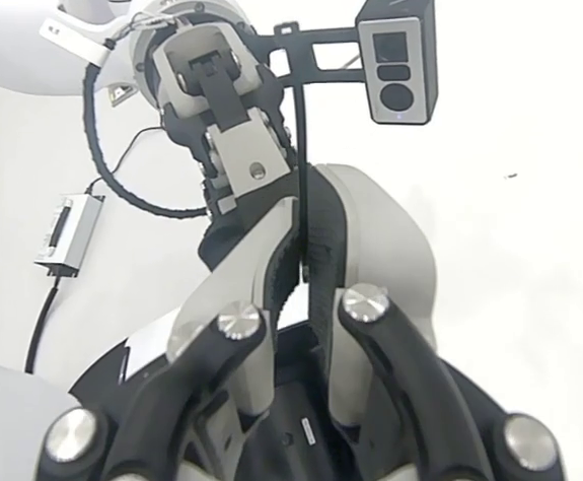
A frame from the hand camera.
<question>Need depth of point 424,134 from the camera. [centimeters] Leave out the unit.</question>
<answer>47.1</answer>
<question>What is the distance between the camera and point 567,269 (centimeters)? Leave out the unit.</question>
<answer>38.2</answer>
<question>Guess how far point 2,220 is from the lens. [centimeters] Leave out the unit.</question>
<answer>171.2</answer>
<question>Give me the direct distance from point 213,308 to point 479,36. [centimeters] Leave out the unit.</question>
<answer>52.0</answer>
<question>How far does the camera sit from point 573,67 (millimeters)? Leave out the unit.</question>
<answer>436</answer>
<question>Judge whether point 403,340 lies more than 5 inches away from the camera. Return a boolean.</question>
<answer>false</answer>
